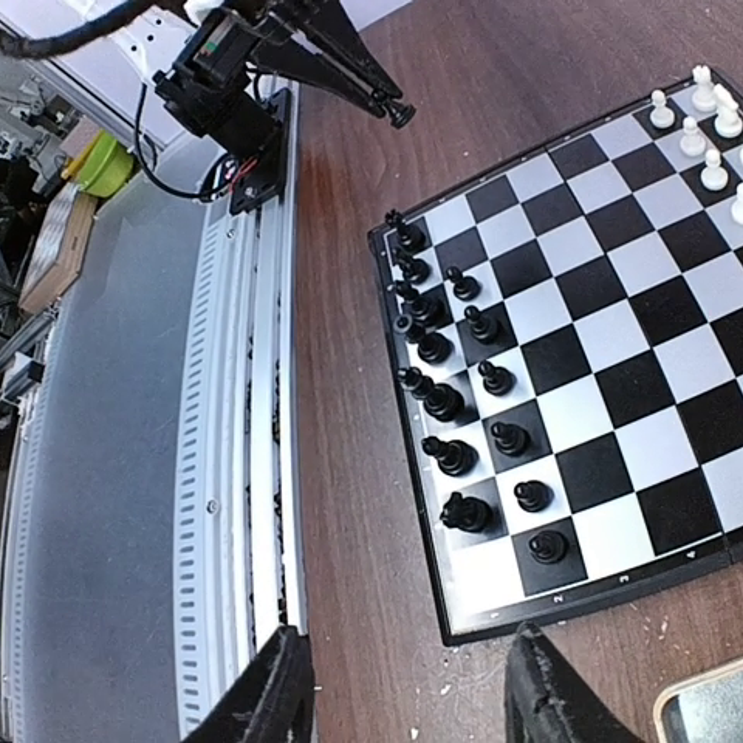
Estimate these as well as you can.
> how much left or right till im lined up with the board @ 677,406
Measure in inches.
5 to the right
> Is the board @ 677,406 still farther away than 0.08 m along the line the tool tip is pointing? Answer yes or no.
yes
